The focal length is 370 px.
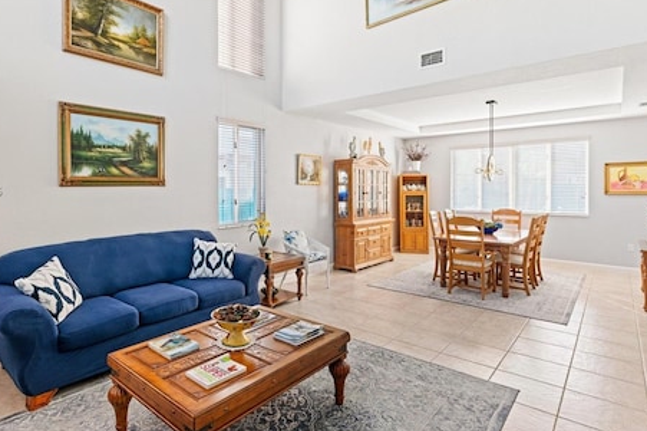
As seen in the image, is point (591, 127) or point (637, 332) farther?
point (591, 127)

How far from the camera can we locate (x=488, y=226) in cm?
543

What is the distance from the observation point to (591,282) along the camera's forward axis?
19.3ft

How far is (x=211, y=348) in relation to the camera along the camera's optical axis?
7.09 feet

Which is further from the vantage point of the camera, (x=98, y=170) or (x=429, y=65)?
(x=429, y=65)

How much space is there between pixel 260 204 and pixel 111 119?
7.46ft

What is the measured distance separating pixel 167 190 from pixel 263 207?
1.51 metres

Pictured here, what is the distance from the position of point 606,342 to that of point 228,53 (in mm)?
4980

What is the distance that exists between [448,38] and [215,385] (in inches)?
154

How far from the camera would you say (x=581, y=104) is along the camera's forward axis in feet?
20.5

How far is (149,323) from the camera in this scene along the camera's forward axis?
288cm

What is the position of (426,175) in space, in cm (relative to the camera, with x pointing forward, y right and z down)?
(819, 210, -87)

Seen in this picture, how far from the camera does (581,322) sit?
4232mm

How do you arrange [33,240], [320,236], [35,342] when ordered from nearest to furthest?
[35,342]
[33,240]
[320,236]

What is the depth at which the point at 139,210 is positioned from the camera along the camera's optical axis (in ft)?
12.2

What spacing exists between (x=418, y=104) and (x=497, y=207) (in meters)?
3.33

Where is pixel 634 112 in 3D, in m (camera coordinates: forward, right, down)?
(6.17, 4.59, -1.57)

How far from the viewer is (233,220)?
4783 millimetres

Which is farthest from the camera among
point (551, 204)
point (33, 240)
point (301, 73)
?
point (551, 204)

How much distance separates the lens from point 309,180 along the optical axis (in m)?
5.95

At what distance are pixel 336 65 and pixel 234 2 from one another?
5.26ft

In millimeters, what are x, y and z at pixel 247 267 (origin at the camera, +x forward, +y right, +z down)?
(3747, -794, 519)
